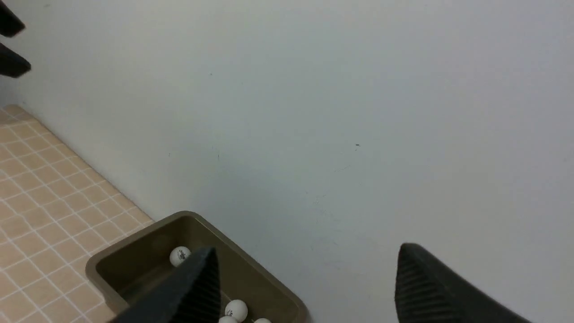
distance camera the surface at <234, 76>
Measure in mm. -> 626
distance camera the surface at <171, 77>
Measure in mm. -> 697
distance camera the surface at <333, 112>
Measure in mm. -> 560
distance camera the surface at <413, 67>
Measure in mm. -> 484
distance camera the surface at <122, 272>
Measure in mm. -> 683
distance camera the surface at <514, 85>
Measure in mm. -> 436
